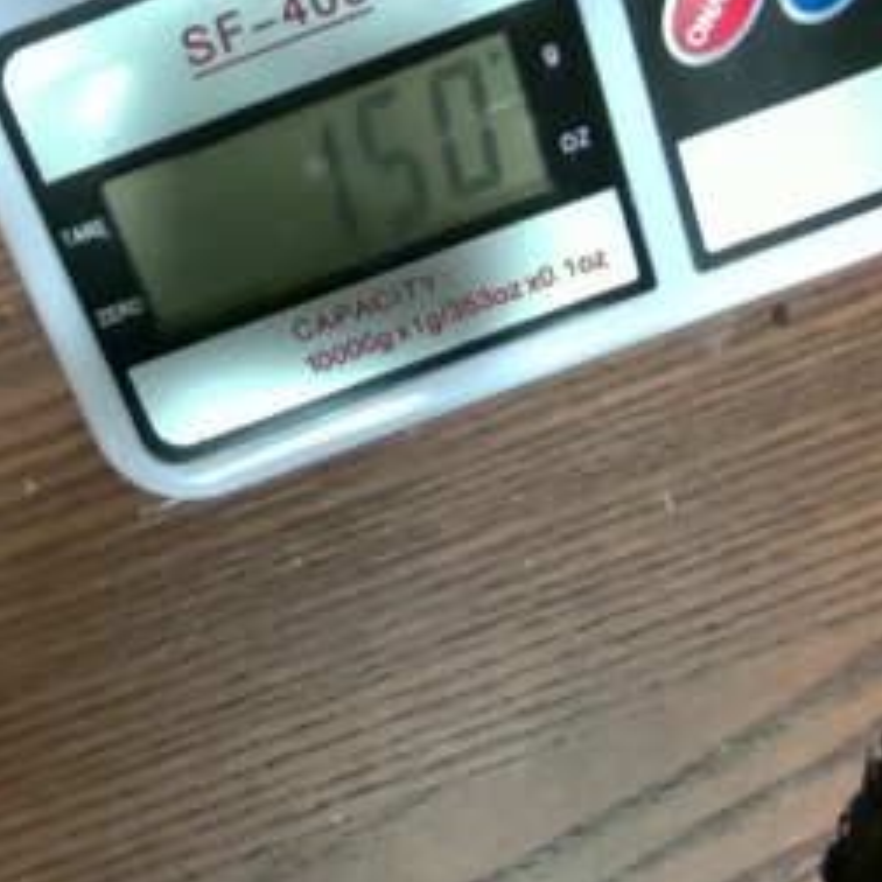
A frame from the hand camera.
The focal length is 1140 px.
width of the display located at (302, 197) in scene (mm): 20
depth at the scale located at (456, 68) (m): 0.135
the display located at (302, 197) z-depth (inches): 5.4
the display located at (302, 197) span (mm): 51
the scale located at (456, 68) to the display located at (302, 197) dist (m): 0.024
